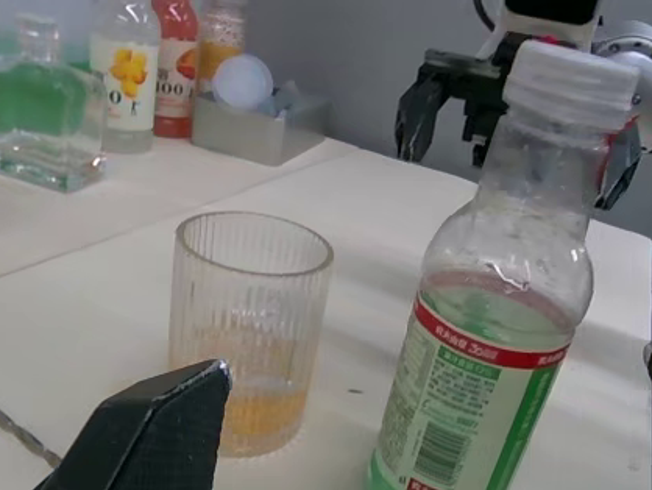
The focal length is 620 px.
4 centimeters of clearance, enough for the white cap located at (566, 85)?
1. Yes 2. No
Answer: 1
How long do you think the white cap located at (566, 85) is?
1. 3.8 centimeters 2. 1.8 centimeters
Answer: 1
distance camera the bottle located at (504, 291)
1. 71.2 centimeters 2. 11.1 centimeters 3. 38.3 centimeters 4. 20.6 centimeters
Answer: 4
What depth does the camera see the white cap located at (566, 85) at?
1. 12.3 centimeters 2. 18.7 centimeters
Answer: 2
